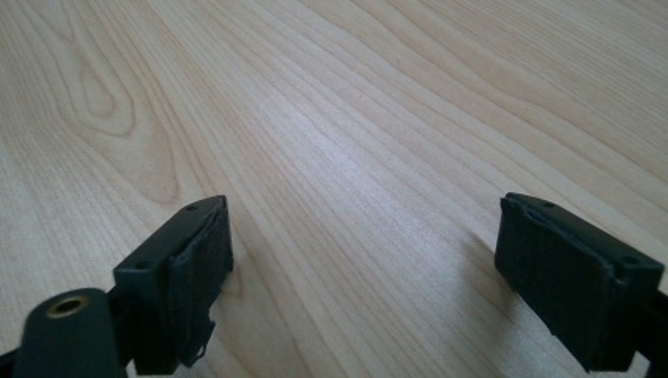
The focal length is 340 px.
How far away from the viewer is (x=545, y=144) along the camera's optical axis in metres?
0.124

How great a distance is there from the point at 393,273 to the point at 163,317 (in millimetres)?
64

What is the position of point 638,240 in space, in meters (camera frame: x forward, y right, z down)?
(0.107, 0.096, 0.016)

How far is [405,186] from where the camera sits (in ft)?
0.378

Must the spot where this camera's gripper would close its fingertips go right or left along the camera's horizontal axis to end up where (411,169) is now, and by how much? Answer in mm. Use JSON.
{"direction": "right", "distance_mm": 18}

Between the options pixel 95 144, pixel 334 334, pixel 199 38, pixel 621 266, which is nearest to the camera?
pixel 621 266

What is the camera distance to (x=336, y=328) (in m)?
0.094

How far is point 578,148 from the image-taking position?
12.4 centimetres

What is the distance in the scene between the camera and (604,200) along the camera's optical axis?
0.372 feet

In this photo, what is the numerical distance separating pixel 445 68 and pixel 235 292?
11.8 cm

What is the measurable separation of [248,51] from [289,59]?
0.061ft

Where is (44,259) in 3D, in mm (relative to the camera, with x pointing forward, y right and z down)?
(102, -86, 21)

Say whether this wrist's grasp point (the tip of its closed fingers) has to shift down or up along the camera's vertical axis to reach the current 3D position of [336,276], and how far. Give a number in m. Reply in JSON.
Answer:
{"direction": "down", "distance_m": 0.019}

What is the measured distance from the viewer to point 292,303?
97 mm

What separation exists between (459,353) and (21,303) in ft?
0.399

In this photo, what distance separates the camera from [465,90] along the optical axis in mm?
137

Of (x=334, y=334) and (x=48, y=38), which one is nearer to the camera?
(x=334, y=334)

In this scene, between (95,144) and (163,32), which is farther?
(163,32)

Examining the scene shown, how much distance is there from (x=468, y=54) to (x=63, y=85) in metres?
0.167

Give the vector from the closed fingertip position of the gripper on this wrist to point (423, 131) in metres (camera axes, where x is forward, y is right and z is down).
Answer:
(0.014, 0.024, -0.028)

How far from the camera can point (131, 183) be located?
0.114 metres

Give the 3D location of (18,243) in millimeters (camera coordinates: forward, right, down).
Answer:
(104, -96, 17)

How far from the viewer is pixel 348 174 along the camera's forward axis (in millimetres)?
117

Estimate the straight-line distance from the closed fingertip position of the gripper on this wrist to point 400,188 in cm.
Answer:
1.6

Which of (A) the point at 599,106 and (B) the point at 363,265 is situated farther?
(A) the point at 599,106

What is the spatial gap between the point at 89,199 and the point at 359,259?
90 millimetres

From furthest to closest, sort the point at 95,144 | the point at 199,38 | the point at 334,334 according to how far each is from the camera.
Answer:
1. the point at 199,38
2. the point at 95,144
3. the point at 334,334
